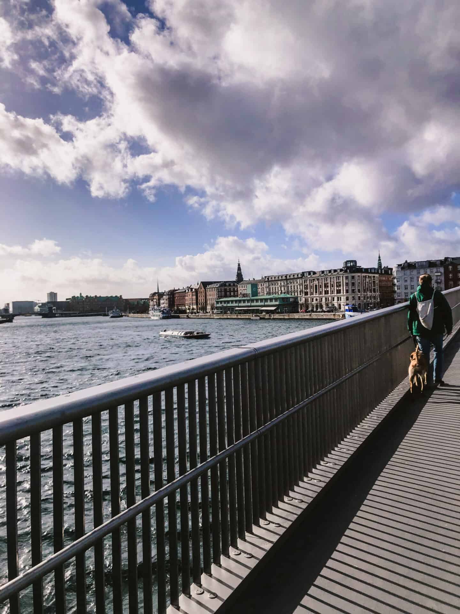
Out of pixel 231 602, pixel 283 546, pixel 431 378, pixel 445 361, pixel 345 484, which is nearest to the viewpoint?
pixel 231 602

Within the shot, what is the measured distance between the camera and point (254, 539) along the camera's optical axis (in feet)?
8.04

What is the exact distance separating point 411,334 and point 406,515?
4.22 m

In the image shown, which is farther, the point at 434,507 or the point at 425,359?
the point at 425,359

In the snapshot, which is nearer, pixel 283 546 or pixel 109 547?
pixel 283 546

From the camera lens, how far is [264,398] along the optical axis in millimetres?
2682

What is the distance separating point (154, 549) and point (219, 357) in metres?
4.80

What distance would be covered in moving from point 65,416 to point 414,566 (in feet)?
6.76

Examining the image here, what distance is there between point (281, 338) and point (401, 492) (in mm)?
1459

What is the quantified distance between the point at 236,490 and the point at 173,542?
0.53 metres

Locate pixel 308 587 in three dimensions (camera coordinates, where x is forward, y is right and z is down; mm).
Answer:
(2139, 396, 1417)

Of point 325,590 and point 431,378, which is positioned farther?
point 431,378

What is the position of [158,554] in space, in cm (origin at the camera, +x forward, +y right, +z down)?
(191, -32, 111)

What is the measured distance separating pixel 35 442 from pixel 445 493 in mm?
2960

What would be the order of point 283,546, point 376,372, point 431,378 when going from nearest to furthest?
point 283,546
point 376,372
point 431,378

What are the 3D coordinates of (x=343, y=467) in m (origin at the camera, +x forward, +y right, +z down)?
(3.52, 0.94, 1.33)

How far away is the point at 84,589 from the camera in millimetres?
1546

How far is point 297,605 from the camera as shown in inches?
79.6

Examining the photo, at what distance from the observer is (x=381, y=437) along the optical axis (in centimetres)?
435

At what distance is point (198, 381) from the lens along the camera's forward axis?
6.95 ft

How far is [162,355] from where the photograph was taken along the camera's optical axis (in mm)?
42188

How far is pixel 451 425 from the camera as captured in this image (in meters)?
4.55

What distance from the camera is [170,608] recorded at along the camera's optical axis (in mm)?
2000
